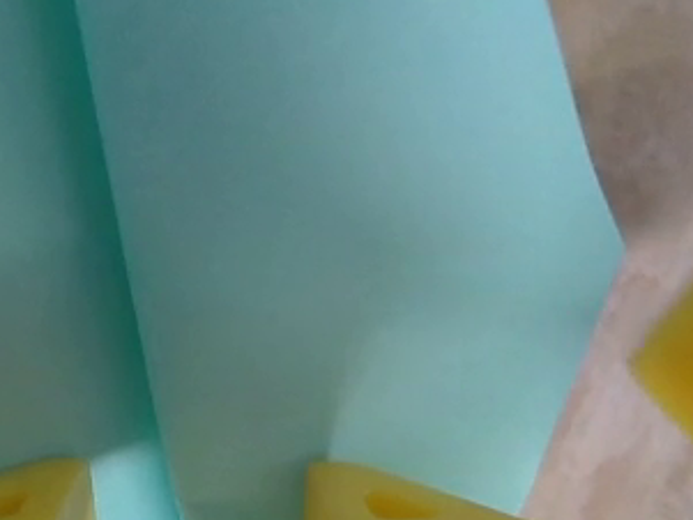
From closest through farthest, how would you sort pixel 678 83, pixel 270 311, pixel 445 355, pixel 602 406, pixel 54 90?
pixel 54 90 < pixel 270 311 < pixel 445 355 < pixel 678 83 < pixel 602 406

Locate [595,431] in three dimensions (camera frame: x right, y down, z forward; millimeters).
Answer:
(51, 36, 207)

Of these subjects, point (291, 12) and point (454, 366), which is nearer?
point (291, 12)

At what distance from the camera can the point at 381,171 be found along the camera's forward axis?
0.097 meters

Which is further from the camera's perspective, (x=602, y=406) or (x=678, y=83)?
(x=602, y=406)

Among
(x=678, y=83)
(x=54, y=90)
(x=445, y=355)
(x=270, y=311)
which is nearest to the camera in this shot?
(x=54, y=90)

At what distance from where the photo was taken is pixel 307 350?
3.85 inches

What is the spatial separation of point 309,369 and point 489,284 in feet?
0.091

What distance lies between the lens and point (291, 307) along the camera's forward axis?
0.095m

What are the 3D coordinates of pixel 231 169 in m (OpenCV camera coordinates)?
(-0.011, -0.008, 0.084)

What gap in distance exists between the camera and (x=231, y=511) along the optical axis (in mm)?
102

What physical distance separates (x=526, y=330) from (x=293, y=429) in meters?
0.038

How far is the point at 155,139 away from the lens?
7.9cm

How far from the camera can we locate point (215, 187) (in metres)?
0.084

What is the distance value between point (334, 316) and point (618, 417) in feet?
0.436

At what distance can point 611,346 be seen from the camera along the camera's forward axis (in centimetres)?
19.5

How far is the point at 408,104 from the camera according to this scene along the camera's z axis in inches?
3.78

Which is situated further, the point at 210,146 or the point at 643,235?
the point at 643,235

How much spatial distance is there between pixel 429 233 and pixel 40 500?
0.050m

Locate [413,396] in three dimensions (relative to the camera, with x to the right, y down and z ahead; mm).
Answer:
(7, 16, 112)

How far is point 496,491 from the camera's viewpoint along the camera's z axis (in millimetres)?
133

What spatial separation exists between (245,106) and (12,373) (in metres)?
0.032
